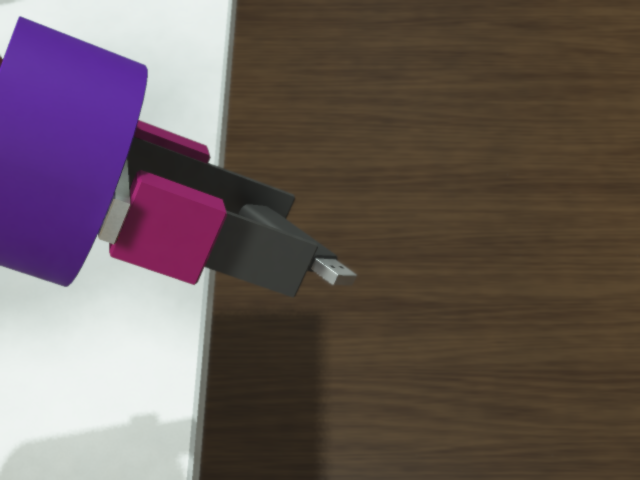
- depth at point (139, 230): 39.3cm
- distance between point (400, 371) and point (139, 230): 115.5cm
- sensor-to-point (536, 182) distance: 176.5cm
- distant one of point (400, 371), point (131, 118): Point (400, 371)
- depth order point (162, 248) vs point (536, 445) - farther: Point (536, 445)
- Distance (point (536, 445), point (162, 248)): 112.5cm
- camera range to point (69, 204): 38.3cm
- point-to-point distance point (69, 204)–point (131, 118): 3.5cm
